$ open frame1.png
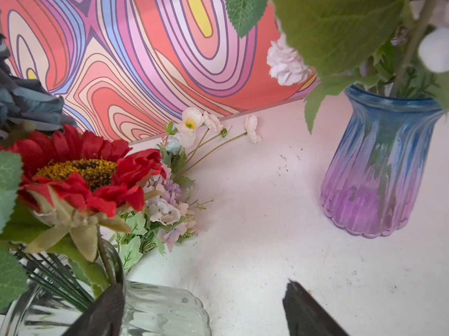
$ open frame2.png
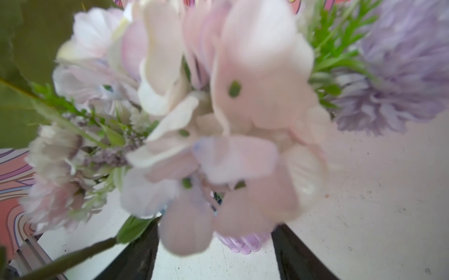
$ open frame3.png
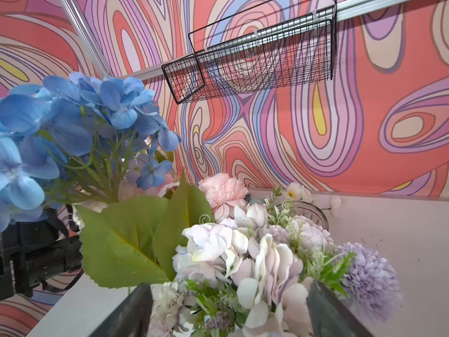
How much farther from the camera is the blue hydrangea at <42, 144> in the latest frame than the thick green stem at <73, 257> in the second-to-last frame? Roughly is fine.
8 cm
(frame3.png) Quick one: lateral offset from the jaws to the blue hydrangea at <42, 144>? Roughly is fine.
left by 13 cm
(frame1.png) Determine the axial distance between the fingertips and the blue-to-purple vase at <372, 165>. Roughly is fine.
14 cm
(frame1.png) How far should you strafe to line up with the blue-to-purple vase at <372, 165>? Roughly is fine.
right by 18 cm
